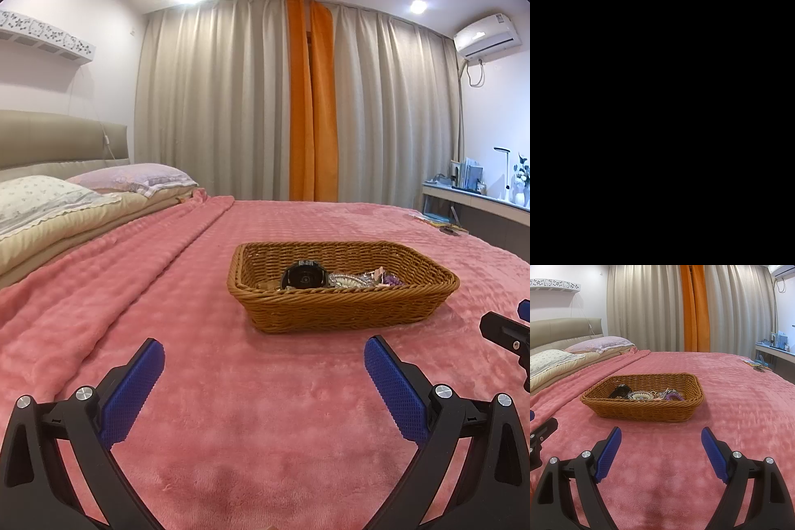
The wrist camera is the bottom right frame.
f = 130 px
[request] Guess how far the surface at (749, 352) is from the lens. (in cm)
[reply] ~163.7 centimetres
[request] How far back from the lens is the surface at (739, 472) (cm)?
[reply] ~5.5 centimetres
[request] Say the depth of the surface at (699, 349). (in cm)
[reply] ~183.4 centimetres
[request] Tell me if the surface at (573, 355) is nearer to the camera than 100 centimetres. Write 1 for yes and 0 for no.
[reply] 1
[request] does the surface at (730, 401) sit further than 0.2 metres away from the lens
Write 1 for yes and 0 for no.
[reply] 1
